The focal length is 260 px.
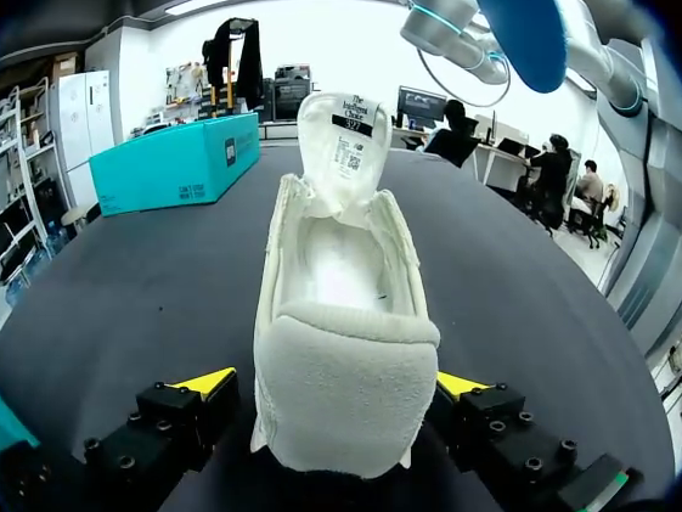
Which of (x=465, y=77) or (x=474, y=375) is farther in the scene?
(x=465, y=77)

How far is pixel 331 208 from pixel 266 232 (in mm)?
168

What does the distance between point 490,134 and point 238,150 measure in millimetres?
3290

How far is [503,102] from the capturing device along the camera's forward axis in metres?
2.514

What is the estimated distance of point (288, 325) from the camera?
2.39 inches

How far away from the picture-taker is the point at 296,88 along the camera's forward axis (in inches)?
86.67

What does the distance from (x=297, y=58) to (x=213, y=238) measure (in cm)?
303.0

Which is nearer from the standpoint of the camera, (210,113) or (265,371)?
(265,371)

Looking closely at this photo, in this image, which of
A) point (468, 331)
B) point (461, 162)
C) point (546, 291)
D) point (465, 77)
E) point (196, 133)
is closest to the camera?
point (468, 331)

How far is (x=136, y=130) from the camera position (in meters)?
2.140

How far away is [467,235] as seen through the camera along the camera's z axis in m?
0.358

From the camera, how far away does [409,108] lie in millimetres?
2631

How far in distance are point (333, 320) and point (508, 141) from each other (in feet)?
11.598

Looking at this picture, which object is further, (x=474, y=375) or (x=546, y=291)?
(x=546, y=291)

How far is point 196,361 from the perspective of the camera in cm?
15.7

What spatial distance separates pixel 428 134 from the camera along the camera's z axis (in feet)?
7.609

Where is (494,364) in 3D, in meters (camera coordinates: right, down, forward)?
(0.128, 0.086, 0.171)

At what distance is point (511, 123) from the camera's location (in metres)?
2.679

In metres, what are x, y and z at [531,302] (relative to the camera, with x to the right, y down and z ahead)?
(0.226, 0.049, 0.238)

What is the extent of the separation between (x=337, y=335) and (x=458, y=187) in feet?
2.048

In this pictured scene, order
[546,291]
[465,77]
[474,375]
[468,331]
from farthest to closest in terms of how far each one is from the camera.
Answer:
[465,77], [546,291], [468,331], [474,375]

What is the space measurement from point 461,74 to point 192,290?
3.523 meters

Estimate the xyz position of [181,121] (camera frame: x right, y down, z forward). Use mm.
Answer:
(-1862, -1661, 2324)
